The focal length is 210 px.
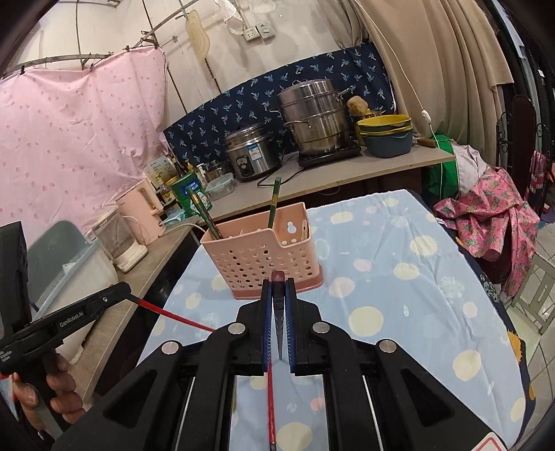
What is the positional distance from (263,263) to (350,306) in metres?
0.162

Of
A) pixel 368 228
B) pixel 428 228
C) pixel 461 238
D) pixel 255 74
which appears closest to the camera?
pixel 428 228

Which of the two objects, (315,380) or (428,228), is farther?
(428,228)

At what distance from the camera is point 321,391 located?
22.2 cm

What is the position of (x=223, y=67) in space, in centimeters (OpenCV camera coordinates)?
(-35.2, -106.0, 103.8)

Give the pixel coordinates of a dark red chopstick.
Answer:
(278, 312)

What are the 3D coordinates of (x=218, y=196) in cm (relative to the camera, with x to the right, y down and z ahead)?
(-29.0, -17.5, 100.0)

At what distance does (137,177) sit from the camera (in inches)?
39.65

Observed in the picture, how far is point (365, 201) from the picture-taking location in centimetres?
57.7

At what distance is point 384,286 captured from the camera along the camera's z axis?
323 millimetres

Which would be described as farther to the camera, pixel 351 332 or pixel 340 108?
pixel 340 108

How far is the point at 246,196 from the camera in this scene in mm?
891

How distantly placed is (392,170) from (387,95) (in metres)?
0.579

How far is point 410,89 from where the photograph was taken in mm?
780

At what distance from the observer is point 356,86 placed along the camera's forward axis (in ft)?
3.022

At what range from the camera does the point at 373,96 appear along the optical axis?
35.19 inches

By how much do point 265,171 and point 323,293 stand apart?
800mm

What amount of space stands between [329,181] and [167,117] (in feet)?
4.180
